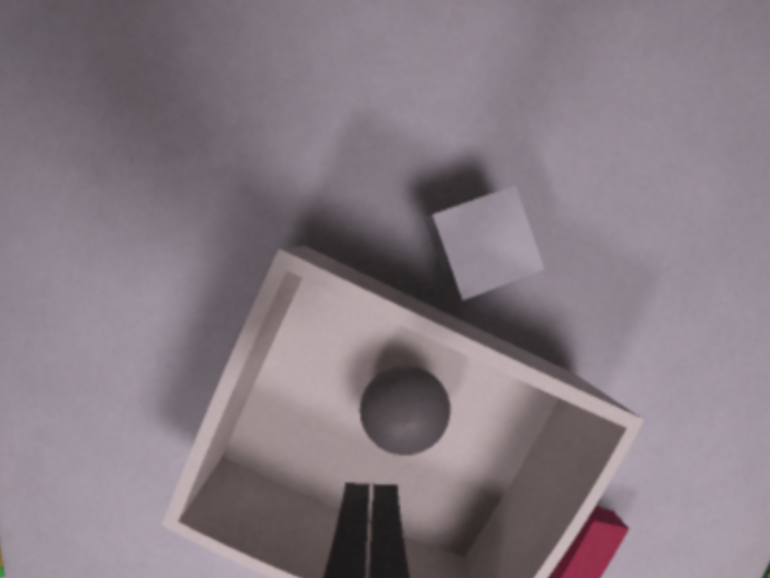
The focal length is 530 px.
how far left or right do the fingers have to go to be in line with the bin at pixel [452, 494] 4.2 cm to the right
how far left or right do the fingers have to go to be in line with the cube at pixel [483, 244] 4.6 cm to the right
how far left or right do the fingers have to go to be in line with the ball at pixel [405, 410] 1.3 cm to the right
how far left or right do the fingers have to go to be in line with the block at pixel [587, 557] 11.8 cm to the right
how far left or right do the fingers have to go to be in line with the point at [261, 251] 5.8 cm to the left
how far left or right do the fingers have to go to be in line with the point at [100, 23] 15.9 cm to the left
